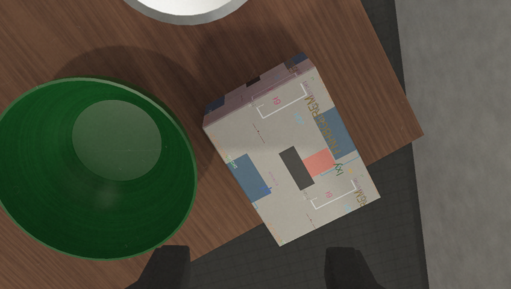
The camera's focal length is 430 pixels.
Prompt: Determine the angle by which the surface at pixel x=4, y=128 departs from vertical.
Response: 10 degrees

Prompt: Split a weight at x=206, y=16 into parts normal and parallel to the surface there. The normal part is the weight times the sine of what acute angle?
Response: 45 degrees

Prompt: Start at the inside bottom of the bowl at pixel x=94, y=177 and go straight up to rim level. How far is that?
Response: 0.054 m

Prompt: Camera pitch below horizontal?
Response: 67 degrees

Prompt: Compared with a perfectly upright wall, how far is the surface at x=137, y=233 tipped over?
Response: 19 degrees

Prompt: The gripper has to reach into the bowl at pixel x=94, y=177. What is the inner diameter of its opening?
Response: 0.115 m

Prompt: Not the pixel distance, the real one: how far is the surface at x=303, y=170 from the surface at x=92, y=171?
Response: 0.151 m

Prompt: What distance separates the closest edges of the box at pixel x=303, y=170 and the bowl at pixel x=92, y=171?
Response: 0.009 m

